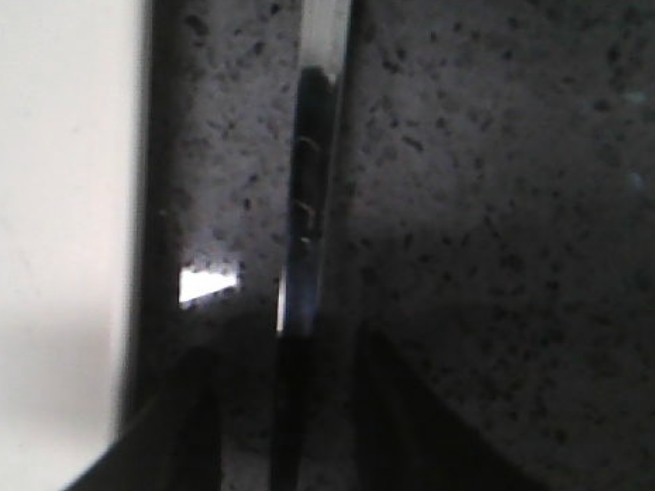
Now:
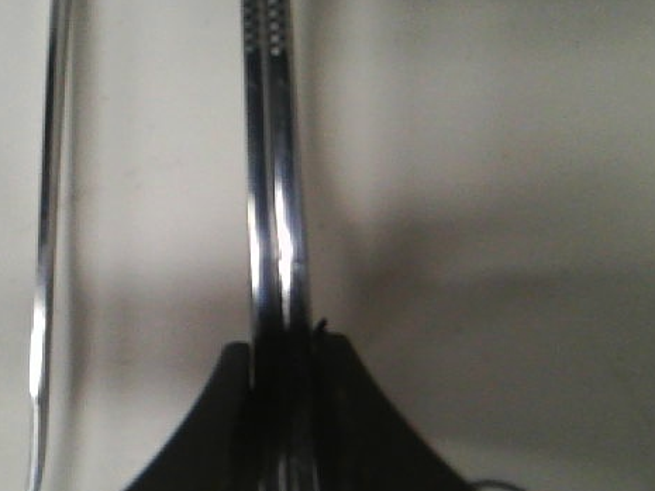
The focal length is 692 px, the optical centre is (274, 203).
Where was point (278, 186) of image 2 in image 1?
out of view
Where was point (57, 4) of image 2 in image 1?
out of view
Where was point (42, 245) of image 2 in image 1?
out of view
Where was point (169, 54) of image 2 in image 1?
out of view
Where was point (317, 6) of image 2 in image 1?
out of view
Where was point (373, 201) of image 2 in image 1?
out of view
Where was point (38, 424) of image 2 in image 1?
out of view
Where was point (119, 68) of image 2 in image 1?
out of view
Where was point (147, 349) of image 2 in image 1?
out of view
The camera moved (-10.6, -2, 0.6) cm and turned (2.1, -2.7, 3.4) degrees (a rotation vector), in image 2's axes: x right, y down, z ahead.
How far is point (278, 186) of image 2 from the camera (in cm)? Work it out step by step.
Match in image 1: out of view, so can't triangulate
Depth by eye ≈ 12.2 cm
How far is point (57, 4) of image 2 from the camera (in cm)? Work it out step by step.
Match in image 1: out of view, so can't triangulate
Depth by eye ≈ 14.1 cm
